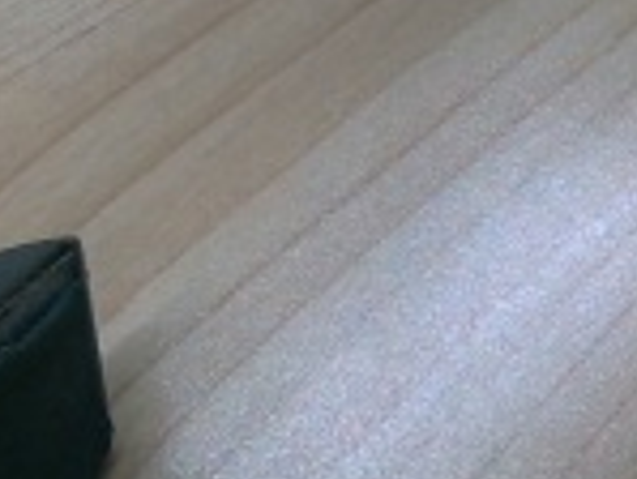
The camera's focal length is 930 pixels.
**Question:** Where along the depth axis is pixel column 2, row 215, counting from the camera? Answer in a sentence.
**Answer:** Pixel column 2, row 215 lies at roughly 117 millimetres from the camera.

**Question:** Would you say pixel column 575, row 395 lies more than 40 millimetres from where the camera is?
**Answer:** Yep

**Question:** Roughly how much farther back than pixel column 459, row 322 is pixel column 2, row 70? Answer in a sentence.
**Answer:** Seen from the camera, pixel column 2, row 70 lies further off than pixel column 459, row 322 by about 23 millimetres.

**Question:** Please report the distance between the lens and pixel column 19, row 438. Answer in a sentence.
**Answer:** Pixel column 19, row 438 is at a depth of 78 millimetres.

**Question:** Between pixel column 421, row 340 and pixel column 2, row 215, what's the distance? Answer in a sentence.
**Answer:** Measured in 3D, the distance from pixel column 421, row 340 to pixel column 2, row 215 is 52 millimetres.

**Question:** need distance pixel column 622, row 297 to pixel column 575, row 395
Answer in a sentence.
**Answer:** The segment joining pixel column 622, row 297 and pixel column 575, row 395 has a length of 13 millimetres.

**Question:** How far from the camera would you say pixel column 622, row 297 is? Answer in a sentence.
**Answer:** The camera's distance to pixel column 622, row 297 comes out to 101 millimetres.

